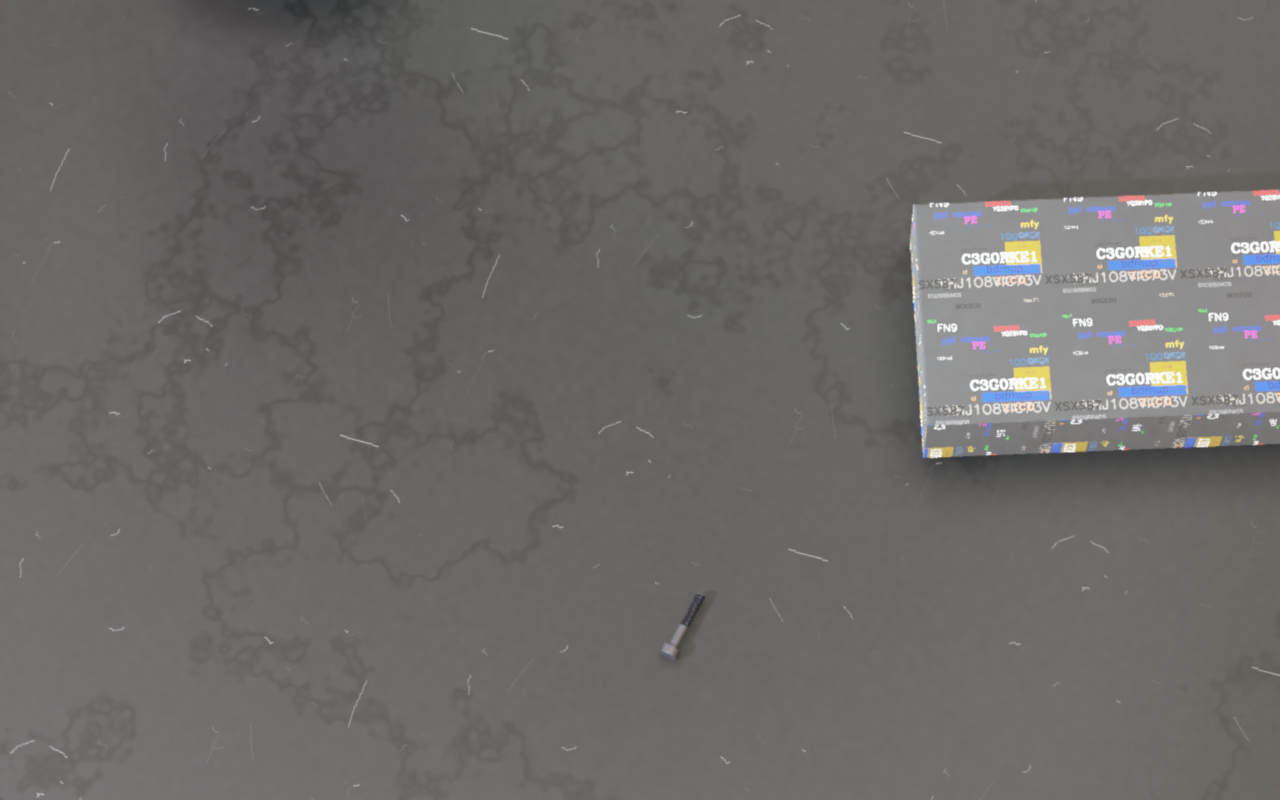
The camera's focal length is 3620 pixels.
What's the 3D distance the spot at pixel (65, 279) to the bolt at (682, 629)? Round it. about 0.3 m
Guess how far the spot at pixel (65, 279) is from the lens. Round it. about 1.4 m
Depth reading at the bolt at (682, 629)? Round it. about 1.4 m
Guess how far the spot at pixel (429, 571) is from the lens. Round it. about 1.4 m
Between the spot at pixel (1135, 252) and the spot at pixel (429, 571), what's the distance? Round it. about 0.3 m
Work out how far the spot at pixel (919, 663) is from the camera's viewpoint. Round it. about 1.4 m
What's the camera's distance to the spot at pixel (497, 643)? Round it. about 1.4 m
